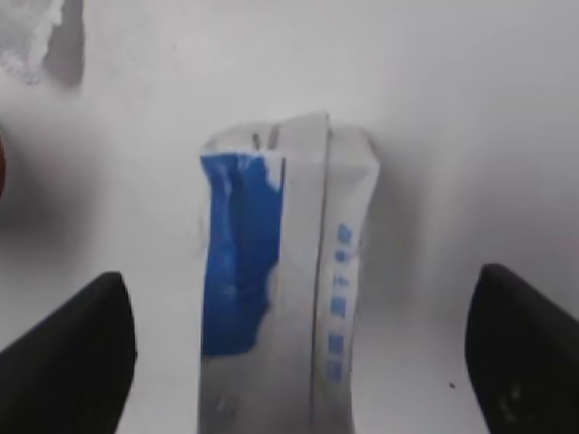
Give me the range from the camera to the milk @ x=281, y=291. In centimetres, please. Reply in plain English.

The z-distance from the camera to the milk @ x=281, y=291 is 12.4 centimeters.

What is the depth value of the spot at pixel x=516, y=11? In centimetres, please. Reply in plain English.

Measured from the camera, the spot at pixel x=516, y=11 is 20.8 centimeters away.

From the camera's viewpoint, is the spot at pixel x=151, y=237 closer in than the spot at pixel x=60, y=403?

no

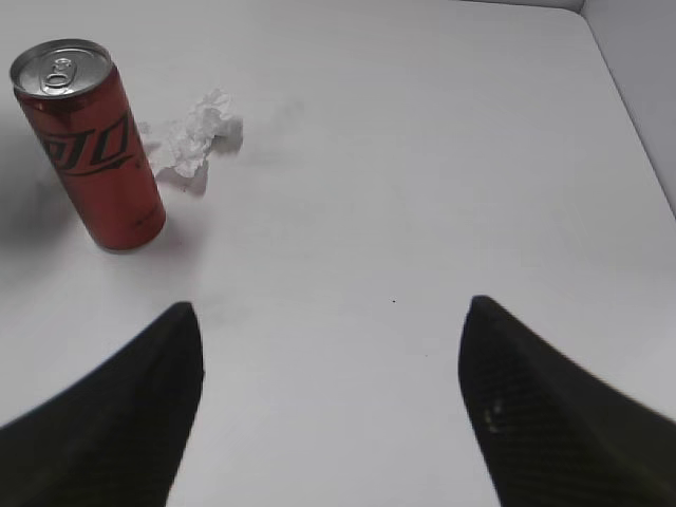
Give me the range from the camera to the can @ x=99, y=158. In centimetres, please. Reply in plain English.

The z-distance from the camera to the can @ x=99, y=158 is 31.3 centimeters.

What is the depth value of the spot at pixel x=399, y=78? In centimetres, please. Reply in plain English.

Measured from the camera, the spot at pixel x=399, y=78 is 53.9 centimeters away.

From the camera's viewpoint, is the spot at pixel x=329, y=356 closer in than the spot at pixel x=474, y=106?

yes

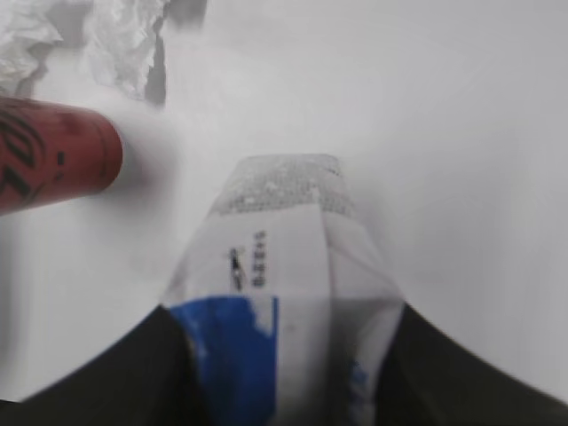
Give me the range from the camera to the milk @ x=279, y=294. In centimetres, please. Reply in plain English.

The z-distance from the camera to the milk @ x=279, y=294 is 6.8 centimeters.

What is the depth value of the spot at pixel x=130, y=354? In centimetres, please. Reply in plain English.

Measured from the camera, the spot at pixel x=130, y=354 is 7.4 centimeters away.

